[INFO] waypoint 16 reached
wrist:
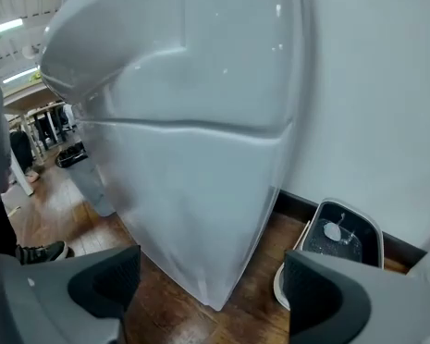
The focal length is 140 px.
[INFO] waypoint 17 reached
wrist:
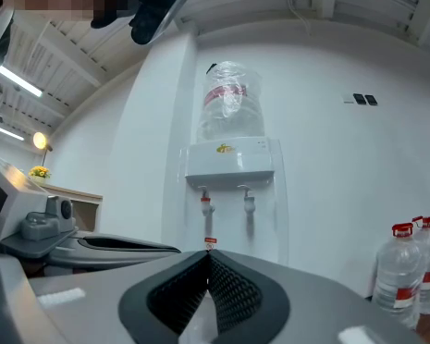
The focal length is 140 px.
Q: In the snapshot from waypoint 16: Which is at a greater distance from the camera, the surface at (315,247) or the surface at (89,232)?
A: The surface at (89,232), it's more distant.
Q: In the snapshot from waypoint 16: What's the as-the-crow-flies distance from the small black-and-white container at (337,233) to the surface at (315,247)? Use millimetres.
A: Straight line: 80 mm.
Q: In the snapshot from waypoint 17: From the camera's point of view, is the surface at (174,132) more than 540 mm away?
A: Yes
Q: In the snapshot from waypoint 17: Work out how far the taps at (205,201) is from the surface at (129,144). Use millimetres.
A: Around 730 mm.
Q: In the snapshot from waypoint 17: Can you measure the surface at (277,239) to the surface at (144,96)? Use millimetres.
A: ~1155 mm
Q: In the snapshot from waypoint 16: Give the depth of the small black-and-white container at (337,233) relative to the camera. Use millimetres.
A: Approximately 246 mm.
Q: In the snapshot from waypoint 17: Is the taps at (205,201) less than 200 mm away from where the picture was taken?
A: No
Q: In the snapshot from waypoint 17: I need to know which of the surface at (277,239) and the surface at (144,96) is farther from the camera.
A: That would be the surface at (144,96).
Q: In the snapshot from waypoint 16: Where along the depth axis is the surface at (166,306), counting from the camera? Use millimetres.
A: Somewhere near 233 mm.
